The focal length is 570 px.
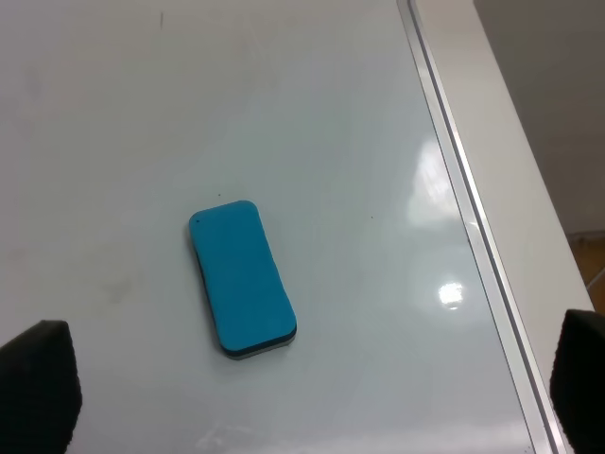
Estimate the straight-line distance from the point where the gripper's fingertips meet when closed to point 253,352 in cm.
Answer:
26.4

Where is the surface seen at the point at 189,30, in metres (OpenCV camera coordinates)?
(-0.110, -0.197, 0.567)

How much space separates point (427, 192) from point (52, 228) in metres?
0.292

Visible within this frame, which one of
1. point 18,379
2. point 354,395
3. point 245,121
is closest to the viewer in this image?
point 18,379

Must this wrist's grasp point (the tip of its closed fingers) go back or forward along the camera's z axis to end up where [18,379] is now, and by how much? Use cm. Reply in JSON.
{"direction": "back", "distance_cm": 2.8}

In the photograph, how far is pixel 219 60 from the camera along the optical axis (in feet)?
1.784

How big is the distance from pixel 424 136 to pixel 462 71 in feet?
0.377

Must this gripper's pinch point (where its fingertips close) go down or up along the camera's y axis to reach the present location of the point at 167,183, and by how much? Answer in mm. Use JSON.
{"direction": "up", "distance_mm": 69}

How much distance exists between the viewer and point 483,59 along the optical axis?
586mm

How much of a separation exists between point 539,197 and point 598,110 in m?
0.551

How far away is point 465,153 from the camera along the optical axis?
501 millimetres

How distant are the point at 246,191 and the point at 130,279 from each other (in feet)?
0.371

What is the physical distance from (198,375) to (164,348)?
2.9cm

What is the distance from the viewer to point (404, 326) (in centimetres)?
39.7

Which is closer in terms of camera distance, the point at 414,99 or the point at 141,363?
the point at 141,363

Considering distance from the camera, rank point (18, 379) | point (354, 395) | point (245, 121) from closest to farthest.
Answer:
point (18, 379)
point (354, 395)
point (245, 121)

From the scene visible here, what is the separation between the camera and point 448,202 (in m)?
0.462

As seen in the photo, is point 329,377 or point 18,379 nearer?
point 18,379

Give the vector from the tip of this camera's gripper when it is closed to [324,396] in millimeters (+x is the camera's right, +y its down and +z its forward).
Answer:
(11, 76, 247)

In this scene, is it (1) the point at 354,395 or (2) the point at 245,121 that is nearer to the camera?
(1) the point at 354,395

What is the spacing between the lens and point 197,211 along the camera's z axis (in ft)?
1.439

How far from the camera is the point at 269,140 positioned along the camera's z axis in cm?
48.8

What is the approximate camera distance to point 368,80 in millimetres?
538

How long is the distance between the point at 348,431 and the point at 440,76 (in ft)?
1.186

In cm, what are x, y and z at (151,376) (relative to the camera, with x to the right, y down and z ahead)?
(-9.5, 9.3, 36.5)

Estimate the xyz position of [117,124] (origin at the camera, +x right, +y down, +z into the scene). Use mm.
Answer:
(-156, -91, 489)

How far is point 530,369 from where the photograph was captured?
0.382 meters
